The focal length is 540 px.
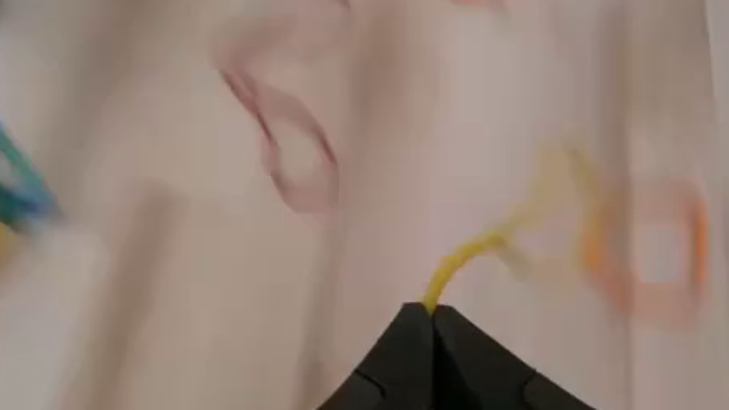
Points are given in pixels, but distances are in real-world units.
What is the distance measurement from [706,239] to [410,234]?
0.138 metres

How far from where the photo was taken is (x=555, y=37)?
0.287m

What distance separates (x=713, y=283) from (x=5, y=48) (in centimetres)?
35.4

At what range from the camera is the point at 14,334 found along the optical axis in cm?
21.8

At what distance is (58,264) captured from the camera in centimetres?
23.0

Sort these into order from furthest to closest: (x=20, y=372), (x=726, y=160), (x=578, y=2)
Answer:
(x=578, y=2) > (x=726, y=160) > (x=20, y=372)

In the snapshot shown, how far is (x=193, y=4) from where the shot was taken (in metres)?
0.288

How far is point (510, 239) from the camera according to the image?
24.0 centimetres

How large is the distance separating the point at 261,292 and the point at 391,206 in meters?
0.069

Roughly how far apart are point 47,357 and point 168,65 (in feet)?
0.476

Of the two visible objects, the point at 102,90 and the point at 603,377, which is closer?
the point at 603,377

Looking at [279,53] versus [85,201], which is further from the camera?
[279,53]

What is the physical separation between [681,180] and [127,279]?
259 mm

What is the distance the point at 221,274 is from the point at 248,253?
0.047ft

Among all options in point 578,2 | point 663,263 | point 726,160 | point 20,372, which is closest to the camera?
point 20,372

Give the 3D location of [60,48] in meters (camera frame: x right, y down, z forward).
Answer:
(-0.150, -0.077, 0.274)

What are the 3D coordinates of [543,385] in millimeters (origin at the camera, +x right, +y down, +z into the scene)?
(24, 24, 68)

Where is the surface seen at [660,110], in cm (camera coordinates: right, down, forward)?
(15.0, -4.8, 27.1)

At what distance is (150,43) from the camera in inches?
10.89

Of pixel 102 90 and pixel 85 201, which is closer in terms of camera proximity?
pixel 85 201

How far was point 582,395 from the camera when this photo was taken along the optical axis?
0.214m

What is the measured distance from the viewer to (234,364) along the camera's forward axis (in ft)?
0.707

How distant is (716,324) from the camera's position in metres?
0.227
